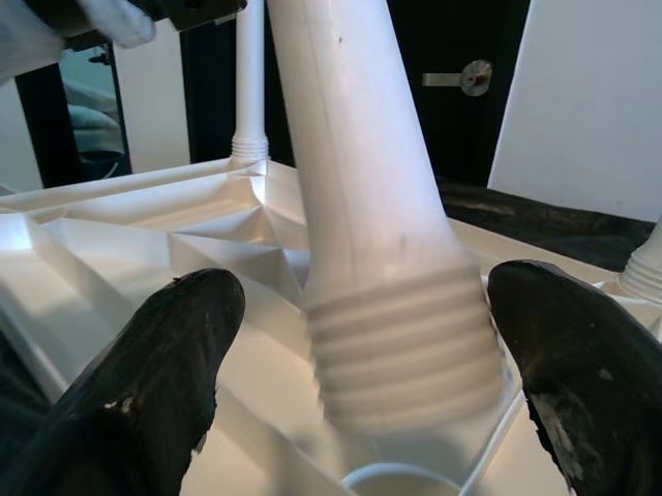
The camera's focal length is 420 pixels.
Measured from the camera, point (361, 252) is 9 cm away.
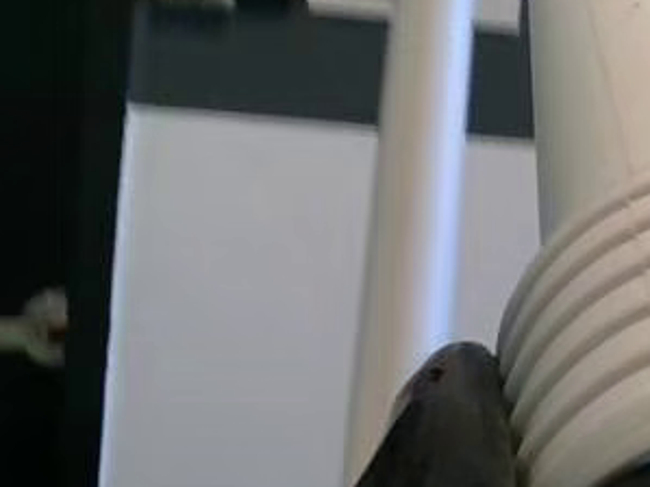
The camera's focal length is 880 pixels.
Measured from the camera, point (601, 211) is 7 cm away.
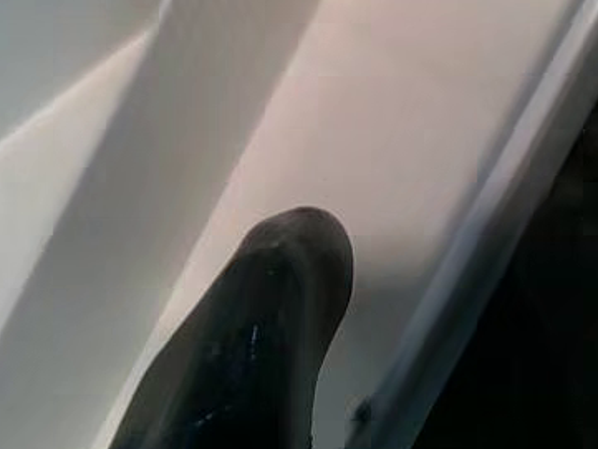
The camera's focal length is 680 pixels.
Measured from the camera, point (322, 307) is 8 cm away.
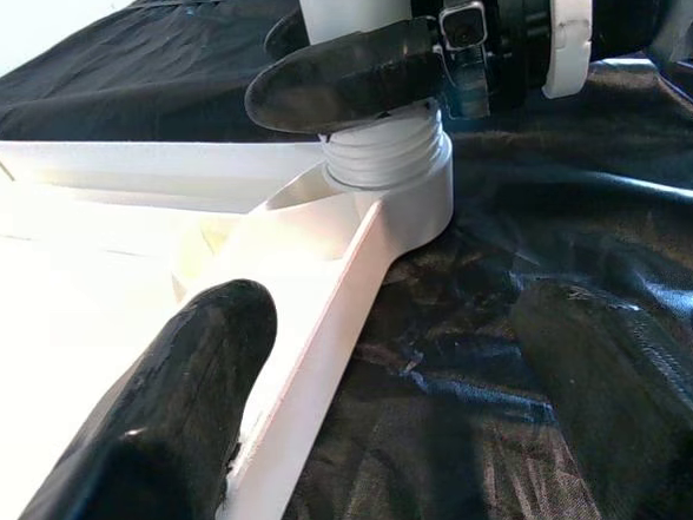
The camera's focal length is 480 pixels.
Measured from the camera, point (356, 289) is 16 cm away.
